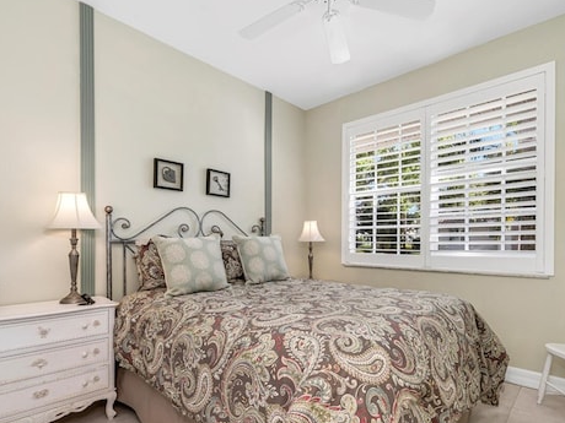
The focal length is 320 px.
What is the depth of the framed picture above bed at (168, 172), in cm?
272.3
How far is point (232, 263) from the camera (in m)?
2.713
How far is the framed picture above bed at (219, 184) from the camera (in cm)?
312.5
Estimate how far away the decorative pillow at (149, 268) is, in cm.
230.7
